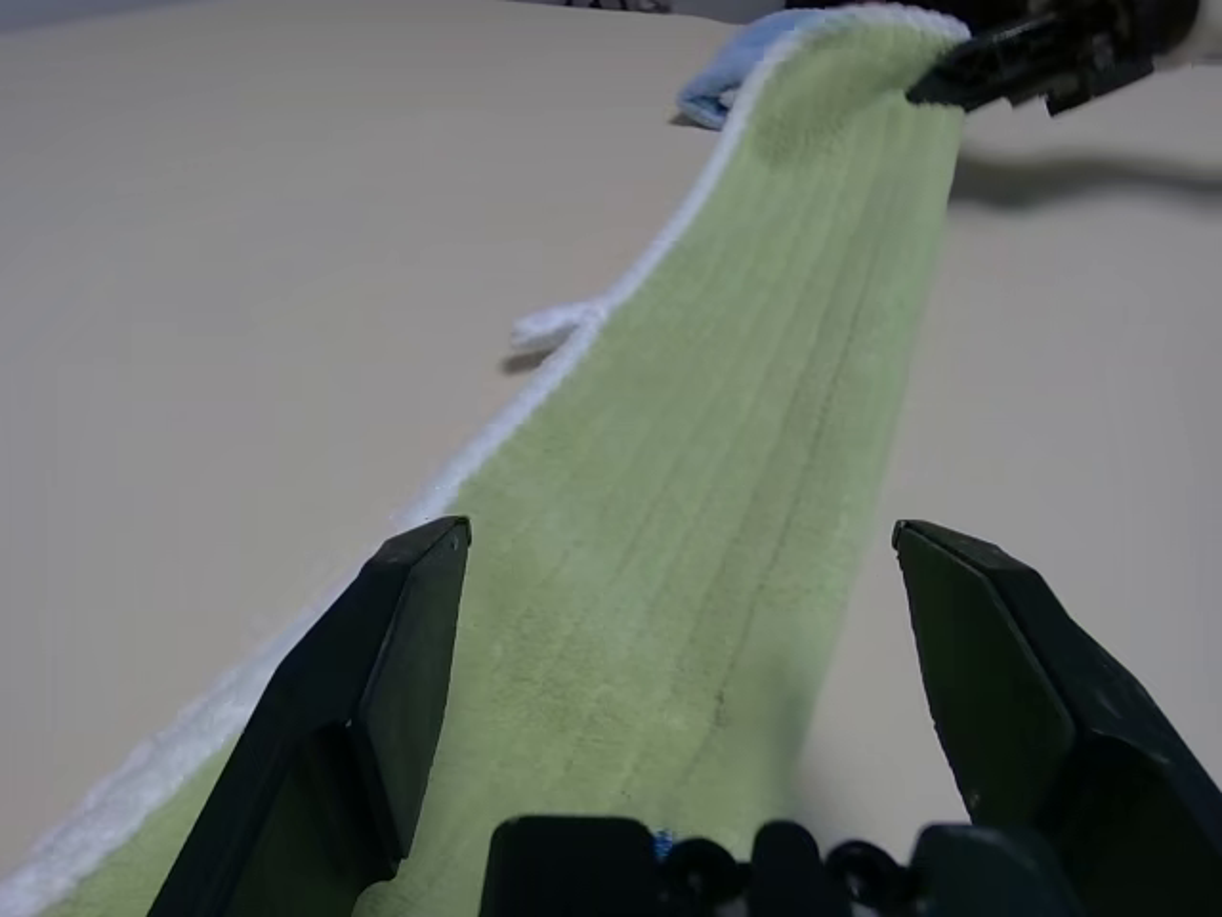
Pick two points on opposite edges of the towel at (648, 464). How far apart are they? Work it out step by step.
Actual size ≈ 12.3 cm
Edge pixels: (494, 426), (872, 519)
Size in the image = sqrt((872 - 494)^2 + (519 - 426)^2) = 389 px
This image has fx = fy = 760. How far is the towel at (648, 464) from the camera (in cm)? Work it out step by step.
Distance from the camera = focal length * actual size / size in the image = 760 * 12.3 / 389 = 24.0 cm
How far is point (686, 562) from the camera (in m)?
0.21
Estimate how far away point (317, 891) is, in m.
0.07
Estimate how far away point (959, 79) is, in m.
0.38
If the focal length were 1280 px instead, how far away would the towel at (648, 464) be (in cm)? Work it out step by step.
Distance from the camera = focal length * actual size / size in the image = 1280 * 12.3 / 389 = 40.5 cm
